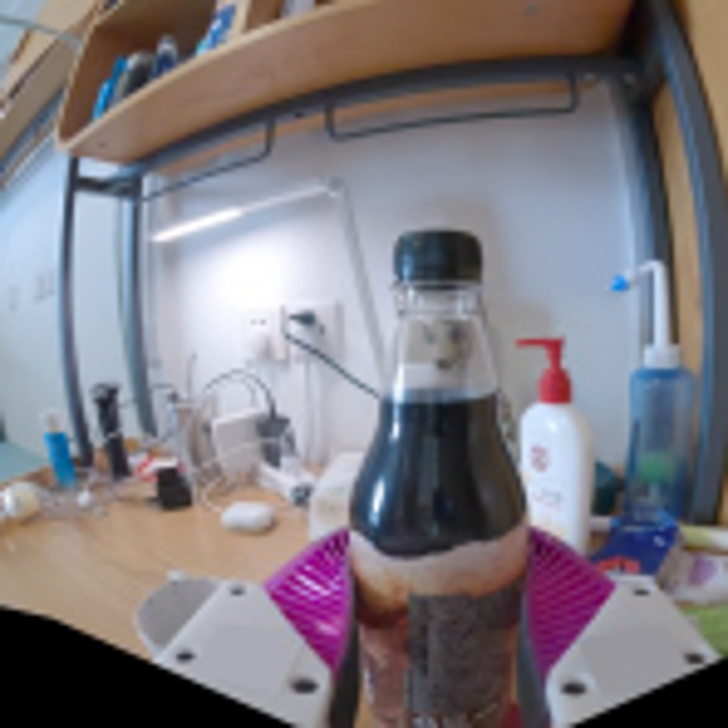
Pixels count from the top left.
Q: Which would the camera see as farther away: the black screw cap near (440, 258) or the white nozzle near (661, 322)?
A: It would be the white nozzle.
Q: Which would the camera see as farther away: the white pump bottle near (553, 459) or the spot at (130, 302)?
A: It would be the spot at (130, 302).
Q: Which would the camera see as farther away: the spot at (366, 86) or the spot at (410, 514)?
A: It would be the spot at (366, 86).
